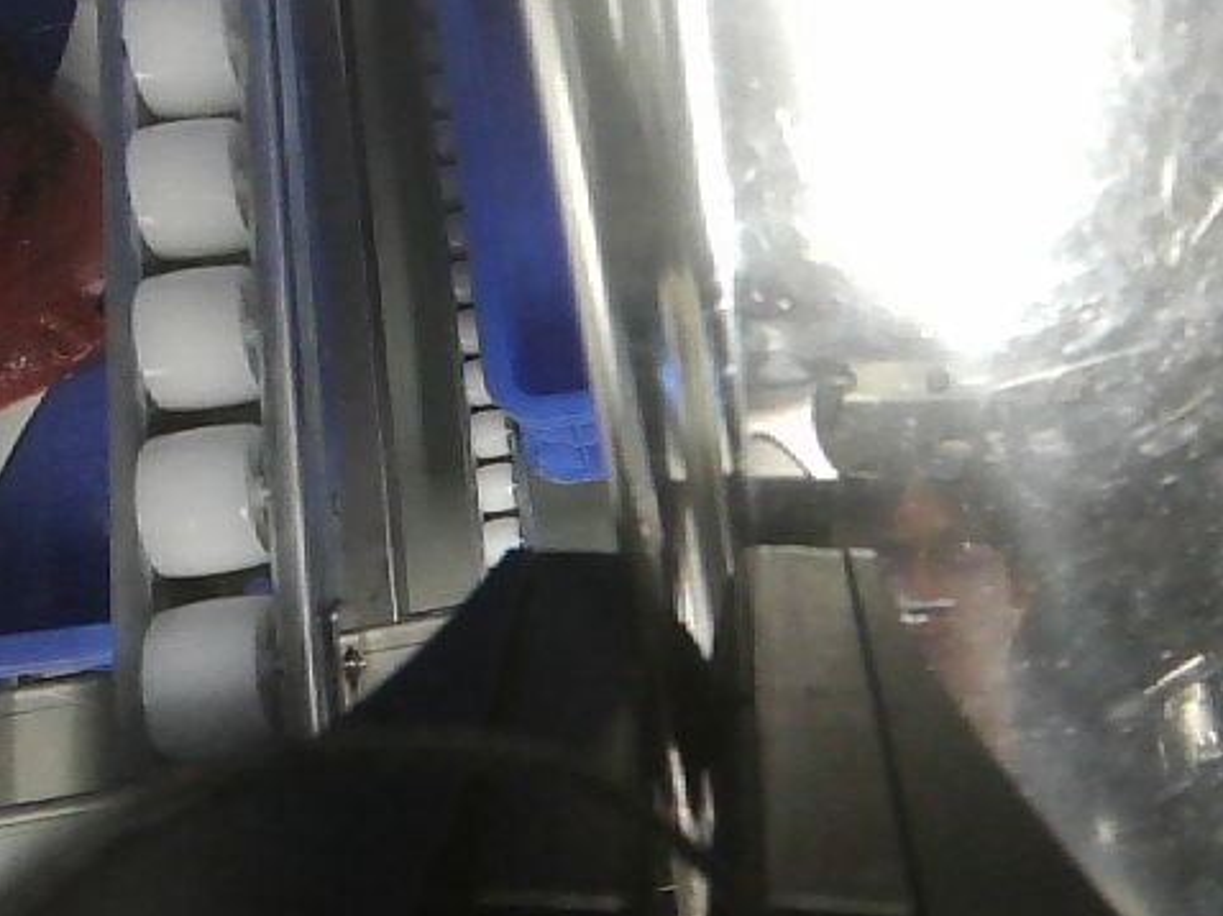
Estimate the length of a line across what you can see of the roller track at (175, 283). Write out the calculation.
Actual size ≈ 3.1 cm
Edge pixels: (110, 285), (258, 281)
Apparent size = √((258 - 110)² + (285 - 281)²) = 148 px
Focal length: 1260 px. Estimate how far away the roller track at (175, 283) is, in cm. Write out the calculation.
Distance = focal length × actual size / apparent size = 1260 × 3.1 / 148 = 26.4 cm
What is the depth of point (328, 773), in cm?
7.1
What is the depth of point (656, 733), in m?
0.093
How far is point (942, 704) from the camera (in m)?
0.091
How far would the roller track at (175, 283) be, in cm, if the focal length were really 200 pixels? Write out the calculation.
Distance = focal length × actual size / apparent size = 200 × 3.1 / 148 = 4.2 cm
